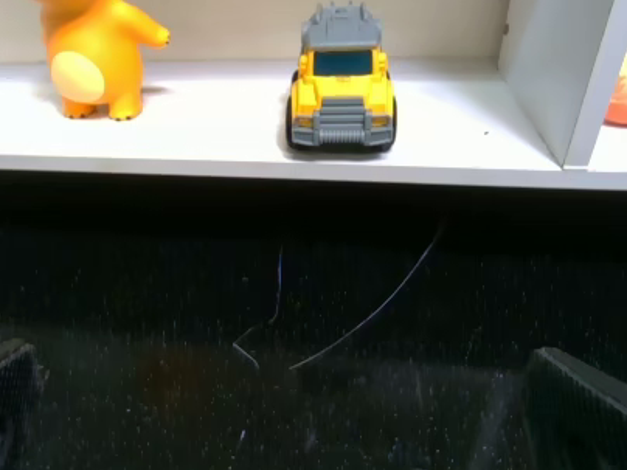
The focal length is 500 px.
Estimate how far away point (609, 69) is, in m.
0.237
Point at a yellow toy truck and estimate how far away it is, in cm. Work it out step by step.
Pixel: (342, 114)
Edges: (293, 76), (389, 78)
Size in the image = sqrt((389 - 293)^2 + (78 - 76)^2) = 96 px
True size: about 5.3 cm
Depth = focal length * true size / size in the image = 500 * 5.3 / 96 = 27.6 cm
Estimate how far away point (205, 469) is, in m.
0.238
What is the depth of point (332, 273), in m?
0.347
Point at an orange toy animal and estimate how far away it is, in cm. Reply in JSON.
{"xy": [96, 28], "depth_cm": 32.6}
